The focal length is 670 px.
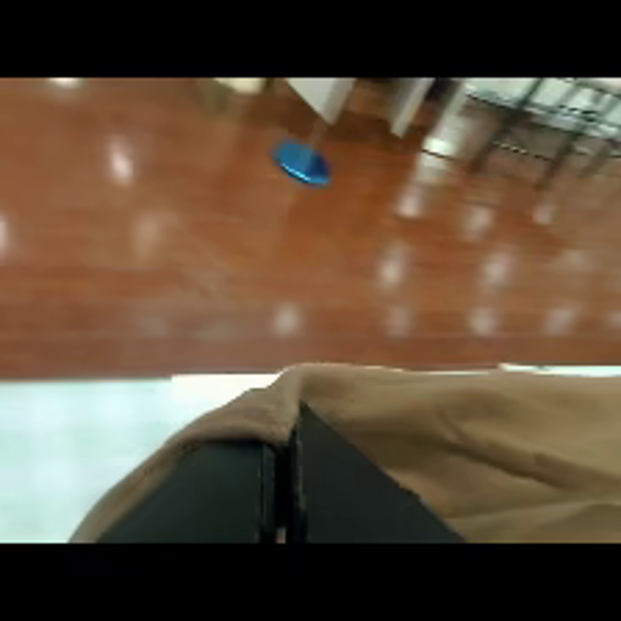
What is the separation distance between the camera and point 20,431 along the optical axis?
0.686 m

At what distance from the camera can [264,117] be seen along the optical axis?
4.252 ft

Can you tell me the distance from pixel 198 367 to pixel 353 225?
0.467 m

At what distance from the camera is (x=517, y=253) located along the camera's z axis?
4.420 feet

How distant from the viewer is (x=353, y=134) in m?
1.396

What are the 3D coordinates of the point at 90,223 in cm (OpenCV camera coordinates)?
(-27.9, -13.7, 93.2)

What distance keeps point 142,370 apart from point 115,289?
130 mm

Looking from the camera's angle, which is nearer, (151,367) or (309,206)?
(151,367)

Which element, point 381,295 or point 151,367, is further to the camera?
point 381,295

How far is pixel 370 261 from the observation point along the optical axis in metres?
1.133

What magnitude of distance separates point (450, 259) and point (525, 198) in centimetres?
41.4

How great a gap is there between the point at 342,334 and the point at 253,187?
0.320 meters

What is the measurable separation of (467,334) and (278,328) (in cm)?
35.2

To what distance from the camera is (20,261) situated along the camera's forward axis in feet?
2.751

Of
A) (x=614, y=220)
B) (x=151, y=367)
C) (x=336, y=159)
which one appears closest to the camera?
(x=151, y=367)

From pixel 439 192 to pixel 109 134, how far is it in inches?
26.69

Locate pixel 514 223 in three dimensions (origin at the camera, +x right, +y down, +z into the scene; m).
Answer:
(0.482, -0.210, 1.426)

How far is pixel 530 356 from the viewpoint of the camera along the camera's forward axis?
113.8cm

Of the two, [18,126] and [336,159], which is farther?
[336,159]

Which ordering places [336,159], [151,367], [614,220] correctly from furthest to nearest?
[614,220] → [336,159] → [151,367]

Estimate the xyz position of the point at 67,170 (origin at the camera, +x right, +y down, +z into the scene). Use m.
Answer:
(-0.326, -0.223, 0.982)

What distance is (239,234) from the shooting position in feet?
3.427

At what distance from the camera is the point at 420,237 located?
1.244 metres
